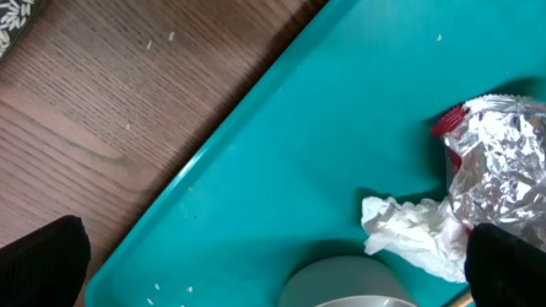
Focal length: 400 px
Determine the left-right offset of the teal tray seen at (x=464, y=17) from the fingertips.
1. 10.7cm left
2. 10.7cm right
2
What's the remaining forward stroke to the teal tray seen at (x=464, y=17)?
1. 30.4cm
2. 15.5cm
2
